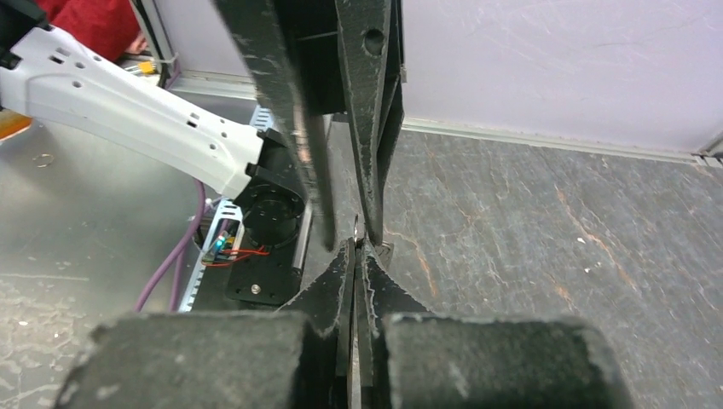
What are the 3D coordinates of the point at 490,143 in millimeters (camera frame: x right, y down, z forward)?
(220, -105, 618)

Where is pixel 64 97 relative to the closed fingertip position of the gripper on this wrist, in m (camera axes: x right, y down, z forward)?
(-0.229, -0.101, 0.135)

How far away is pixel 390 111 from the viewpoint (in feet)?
0.607

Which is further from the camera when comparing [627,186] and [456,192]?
[627,186]

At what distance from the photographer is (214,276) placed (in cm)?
43.9

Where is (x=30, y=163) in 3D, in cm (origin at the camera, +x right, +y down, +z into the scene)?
(-46.5, -6.0, 51.5)

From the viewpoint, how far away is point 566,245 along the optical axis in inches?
20.18

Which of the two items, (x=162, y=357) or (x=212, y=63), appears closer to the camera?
(x=162, y=357)

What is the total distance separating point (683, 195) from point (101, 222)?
0.860m

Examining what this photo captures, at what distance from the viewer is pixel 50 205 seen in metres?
0.479

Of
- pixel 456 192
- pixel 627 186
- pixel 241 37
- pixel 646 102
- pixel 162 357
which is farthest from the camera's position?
pixel 646 102

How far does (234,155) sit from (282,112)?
227 mm

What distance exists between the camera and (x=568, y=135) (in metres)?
0.705

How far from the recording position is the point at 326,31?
0.138 m

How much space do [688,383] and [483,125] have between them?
18.79 inches

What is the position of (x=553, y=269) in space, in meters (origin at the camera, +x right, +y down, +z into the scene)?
(0.258, 0.085, 0.488)

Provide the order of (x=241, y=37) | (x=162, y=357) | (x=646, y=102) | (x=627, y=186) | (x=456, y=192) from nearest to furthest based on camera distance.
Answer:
(x=162, y=357) → (x=241, y=37) → (x=456, y=192) → (x=627, y=186) → (x=646, y=102)

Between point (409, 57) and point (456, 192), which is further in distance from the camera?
point (409, 57)

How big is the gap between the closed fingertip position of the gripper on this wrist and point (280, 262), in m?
0.321

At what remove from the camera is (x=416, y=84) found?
64.5 cm

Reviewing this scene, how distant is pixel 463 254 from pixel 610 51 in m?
0.399

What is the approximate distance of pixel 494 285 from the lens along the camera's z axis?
0.469 metres

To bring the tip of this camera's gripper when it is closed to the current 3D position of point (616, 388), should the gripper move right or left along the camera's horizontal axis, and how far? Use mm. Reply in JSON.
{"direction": "right", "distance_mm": 23}

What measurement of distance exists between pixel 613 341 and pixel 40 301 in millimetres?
665

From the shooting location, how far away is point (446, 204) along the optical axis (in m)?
0.538

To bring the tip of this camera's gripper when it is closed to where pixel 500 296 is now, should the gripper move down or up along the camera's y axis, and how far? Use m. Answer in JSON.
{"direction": "down", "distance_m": 0.097}

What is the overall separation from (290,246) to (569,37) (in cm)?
51.5
